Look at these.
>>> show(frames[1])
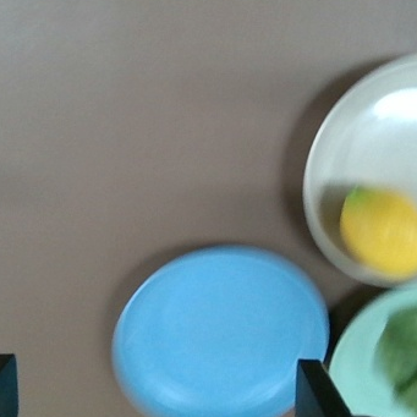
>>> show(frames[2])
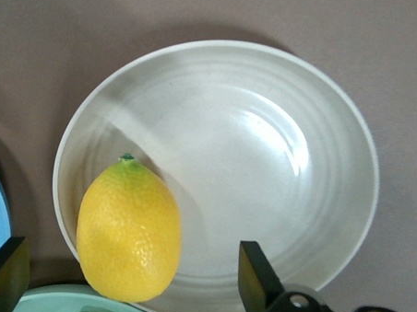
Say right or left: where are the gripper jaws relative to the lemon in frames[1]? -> left
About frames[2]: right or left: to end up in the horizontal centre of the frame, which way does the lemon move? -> right
